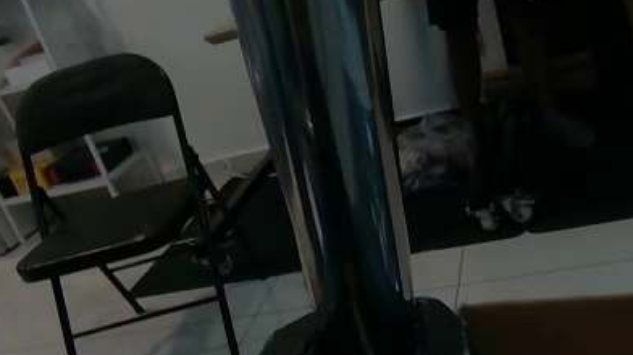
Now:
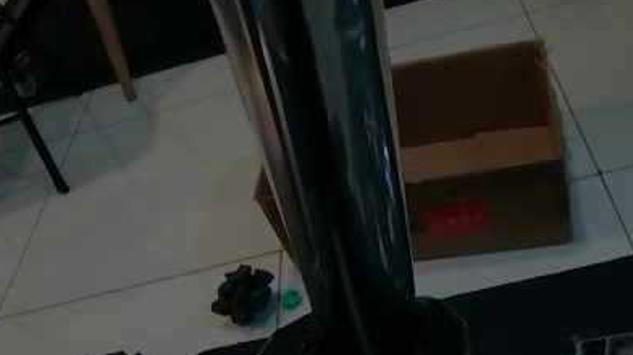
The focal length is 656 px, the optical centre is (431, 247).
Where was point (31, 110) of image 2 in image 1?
[226, 286]
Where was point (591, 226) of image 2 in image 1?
out of view
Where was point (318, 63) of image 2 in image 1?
on the gripper
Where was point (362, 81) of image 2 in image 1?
on the gripper
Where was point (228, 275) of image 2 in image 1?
out of view
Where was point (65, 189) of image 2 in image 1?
out of view
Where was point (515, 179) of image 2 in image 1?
out of view
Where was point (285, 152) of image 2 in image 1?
on the gripper
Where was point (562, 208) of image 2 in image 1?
out of view
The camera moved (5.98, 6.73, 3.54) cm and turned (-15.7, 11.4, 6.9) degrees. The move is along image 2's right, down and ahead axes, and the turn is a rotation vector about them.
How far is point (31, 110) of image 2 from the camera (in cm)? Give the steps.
Same point in image 1: (226, 286)
Lens distortion: small
With the camera's turn undone = (226, 286) rotated by (15.7, -11.4, -6.9) degrees = (61, 135)
Disparity in x = 61 - 31 = 30 px
Pixels from centre = 61 - 431 = -370 px
Depth = (focal length * move right - pixels from centre * move ahead) / disparity = (656 * 5.98 - (-370) * 3.54) / 30 = (3922.88 - (-1309.8)) / 30 = 5232.68 / 30 = 174.4 cm
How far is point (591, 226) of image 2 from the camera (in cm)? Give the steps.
Same point in image 1: out of view, so can't triangulate
Estimated depth: about 101.5 cm
